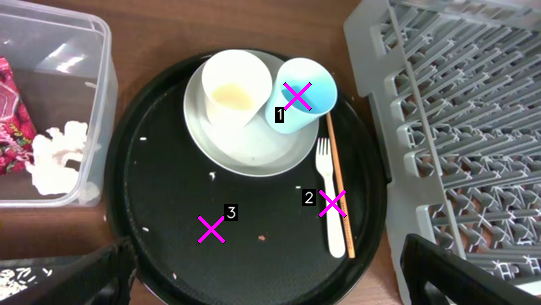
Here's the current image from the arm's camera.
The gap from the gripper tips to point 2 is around 30 centimetres.
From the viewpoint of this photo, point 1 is 37 centimetres away.
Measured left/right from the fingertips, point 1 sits 4 centimetres to the right.
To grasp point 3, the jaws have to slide left.
